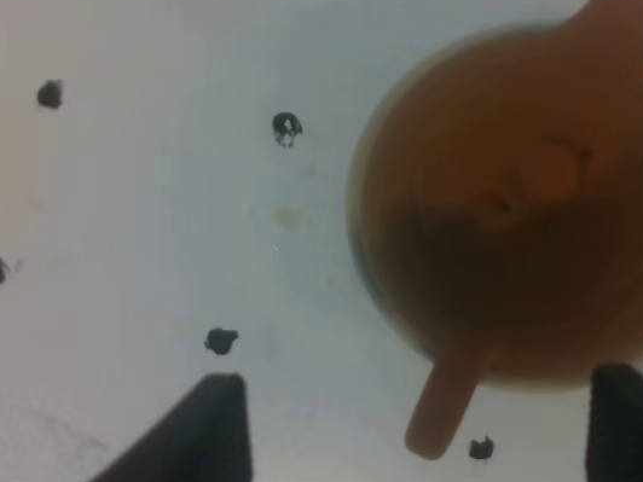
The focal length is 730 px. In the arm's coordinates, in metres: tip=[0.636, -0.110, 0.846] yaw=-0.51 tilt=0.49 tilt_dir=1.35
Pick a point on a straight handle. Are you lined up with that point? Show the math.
Straight handle: at (442, 408)
Where the gripper would land: (436, 366)
Offset right in the picture ≈ 0.001 m
Offset up in the picture ≈ -0.010 m
Picture right, in the arm's axes = (cos(yaw), sin(yaw)) = (cos(-0.51), sin(-0.51)) = (0.873, -0.488)
Picture up, in the arm's axes = (-sin(yaw), cos(yaw)) = (0.488, 0.873)
Move = offset right × picture right + offset up × picture up = 0.001 × (0.873, -0.488) + (-0.010) × (0.488, 0.873) = (-0.004, -0.009) m
Target = tip + move = (0.636, -0.110) + (-0.004, -0.009) = (0.632, -0.119) m
Distance to move = √((-0.004)² + (-0.009)²) = 0.010 m
Lined up (within 0.02 m)? 0.010 < 0.02, so yes
